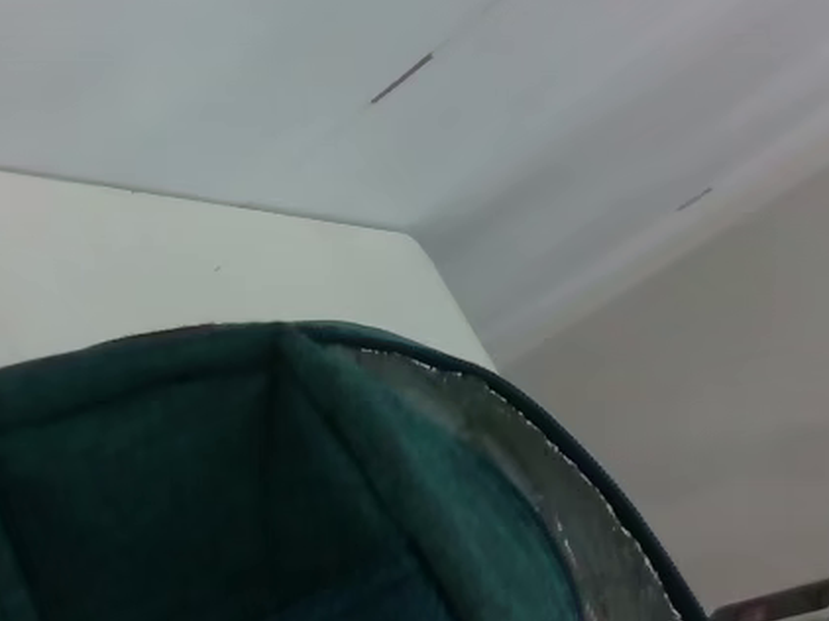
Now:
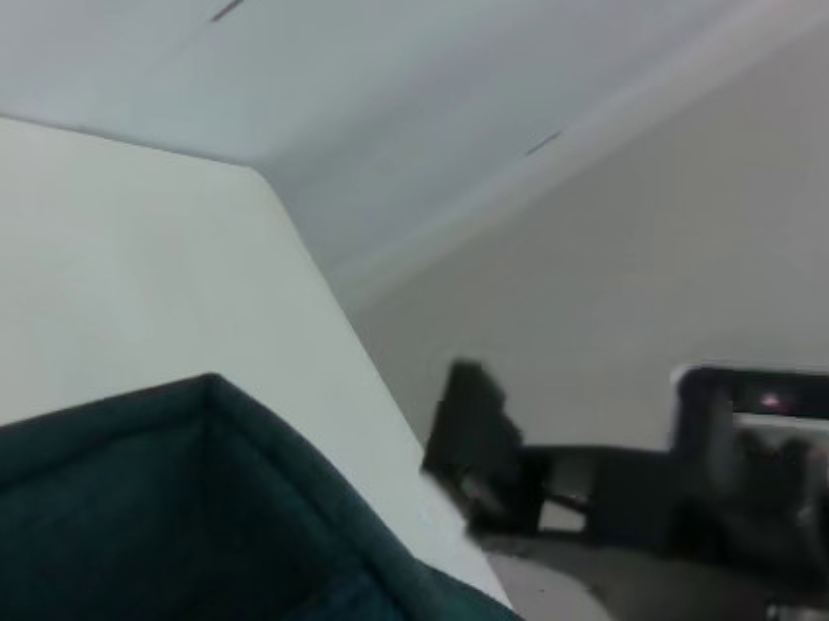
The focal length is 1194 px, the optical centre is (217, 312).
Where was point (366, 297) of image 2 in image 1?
[513, 353]
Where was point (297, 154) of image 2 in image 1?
[447, 218]
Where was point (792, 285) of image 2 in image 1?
out of view
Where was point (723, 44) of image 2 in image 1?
out of view
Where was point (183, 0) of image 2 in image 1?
[345, 87]
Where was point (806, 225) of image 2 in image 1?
out of view
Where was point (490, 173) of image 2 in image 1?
[639, 231]
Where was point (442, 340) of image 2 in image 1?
[593, 396]
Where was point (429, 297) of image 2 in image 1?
[578, 353]
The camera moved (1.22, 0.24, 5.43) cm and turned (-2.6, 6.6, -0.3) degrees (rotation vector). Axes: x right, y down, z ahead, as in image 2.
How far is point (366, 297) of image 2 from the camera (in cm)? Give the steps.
Match in image 1: (513, 353)
Lens distortion: small
Without the rotation = (513, 353) rotated by (2.6, -6.6, 0.3) degrees = (370, 300)
Parallax in x = 370 − 366 = 4 px, too small to triangulate
Estimated depth ≈ 171.0 cm
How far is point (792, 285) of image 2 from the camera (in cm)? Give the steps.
Match in image 1: out of view, so can't triangulate
Estimated depth ≈ 154.3 cm
